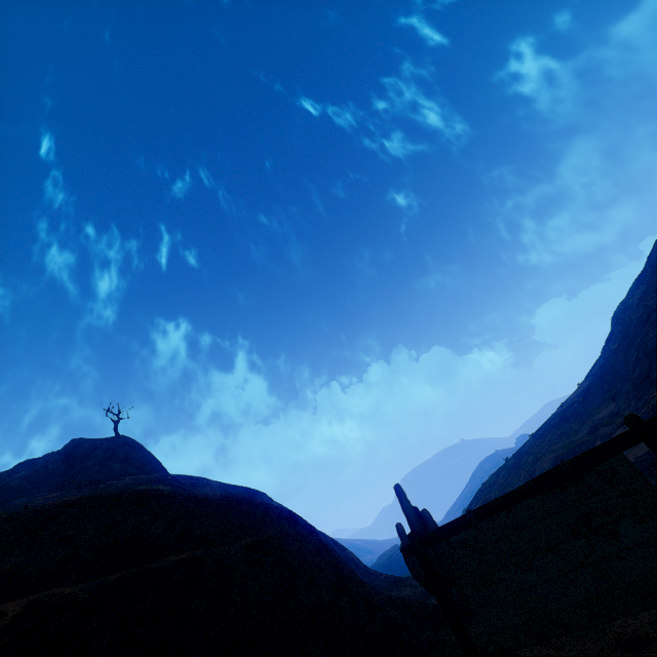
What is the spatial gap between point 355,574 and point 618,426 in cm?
2209

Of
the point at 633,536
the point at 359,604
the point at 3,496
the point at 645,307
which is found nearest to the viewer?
the point at 633,536

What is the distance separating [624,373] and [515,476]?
46.3ft

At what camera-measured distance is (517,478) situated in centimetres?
3269

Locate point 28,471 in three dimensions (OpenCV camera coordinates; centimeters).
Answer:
(-2377, 1133, 2600)

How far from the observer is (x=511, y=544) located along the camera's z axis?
379cm

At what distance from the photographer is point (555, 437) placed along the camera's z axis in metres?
34.0

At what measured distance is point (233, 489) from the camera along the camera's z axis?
2783 centimetres

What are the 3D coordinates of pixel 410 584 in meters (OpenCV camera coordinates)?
(5.48, 17.19, 22.05)

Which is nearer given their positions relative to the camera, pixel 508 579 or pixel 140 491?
pixel 508 579

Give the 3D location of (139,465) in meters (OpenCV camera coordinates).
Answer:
(-16.49, 11.93, 28.59)

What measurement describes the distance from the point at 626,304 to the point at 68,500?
5302 cm

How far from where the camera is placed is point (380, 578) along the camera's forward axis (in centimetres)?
2380

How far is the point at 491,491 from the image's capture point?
1444 inches

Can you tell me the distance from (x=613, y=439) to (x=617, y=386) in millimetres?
35260

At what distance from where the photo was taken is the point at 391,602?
36.3 feet

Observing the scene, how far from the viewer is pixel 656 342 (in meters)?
21.8

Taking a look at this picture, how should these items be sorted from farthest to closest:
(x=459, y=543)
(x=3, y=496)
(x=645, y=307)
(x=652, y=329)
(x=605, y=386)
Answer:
(x=605, y=386) → (x=645, y=307) → (x=652, y=329) → (x=3, y=496) → (x=459, y=543)

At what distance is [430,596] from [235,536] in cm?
1506

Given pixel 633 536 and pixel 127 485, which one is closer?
pixel 633 536

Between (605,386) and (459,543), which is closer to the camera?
(459,543)

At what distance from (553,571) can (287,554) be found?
692cm

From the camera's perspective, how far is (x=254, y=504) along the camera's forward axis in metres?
10.6
